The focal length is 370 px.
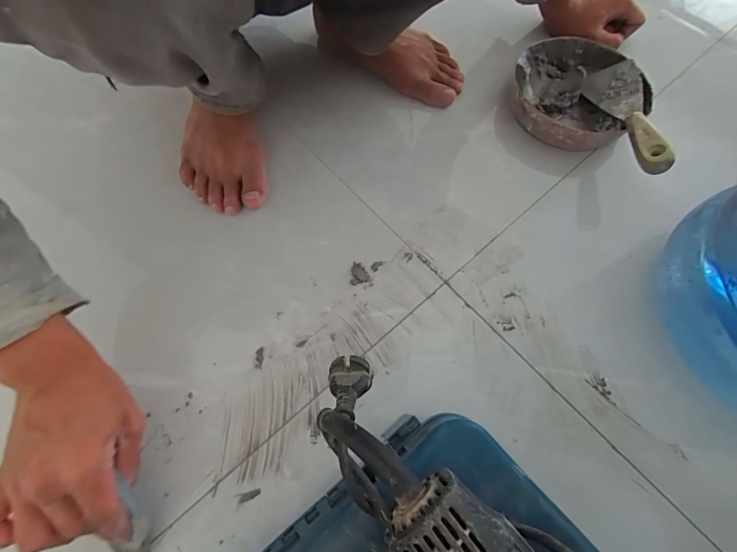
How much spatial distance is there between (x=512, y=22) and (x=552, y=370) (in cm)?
57.2

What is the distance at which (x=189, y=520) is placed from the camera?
32.9cm

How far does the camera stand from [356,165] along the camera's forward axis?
47.3 cm

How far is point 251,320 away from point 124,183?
255 millimetres

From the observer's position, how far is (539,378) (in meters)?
0.379

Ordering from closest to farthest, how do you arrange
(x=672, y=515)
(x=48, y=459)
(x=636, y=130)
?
(x=48, y=459) → (x=672, y=515) → (x=636, y=130)

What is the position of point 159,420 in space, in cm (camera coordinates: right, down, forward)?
(-20.2, 14.0, 35.9)

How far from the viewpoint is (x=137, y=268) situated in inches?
17.15

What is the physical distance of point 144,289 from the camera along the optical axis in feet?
1.414

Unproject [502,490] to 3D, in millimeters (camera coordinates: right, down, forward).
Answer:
(85, 137, 236)

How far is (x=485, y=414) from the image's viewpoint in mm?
360

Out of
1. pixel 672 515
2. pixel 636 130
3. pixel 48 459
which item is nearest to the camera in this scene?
pixel 48 459

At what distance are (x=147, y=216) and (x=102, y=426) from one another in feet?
0.872

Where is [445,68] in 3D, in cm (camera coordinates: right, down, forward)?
(10.7, -28.9, 51.6)

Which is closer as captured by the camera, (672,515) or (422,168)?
(672,515)

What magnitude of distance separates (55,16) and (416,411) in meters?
0.356

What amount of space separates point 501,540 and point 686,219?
391 mm

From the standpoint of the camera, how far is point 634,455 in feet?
1.148

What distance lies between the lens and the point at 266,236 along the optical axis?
43.2cm

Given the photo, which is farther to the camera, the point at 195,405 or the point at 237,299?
the point at 237,299

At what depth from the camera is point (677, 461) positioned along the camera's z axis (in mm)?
351

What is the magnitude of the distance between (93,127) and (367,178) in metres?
0.369
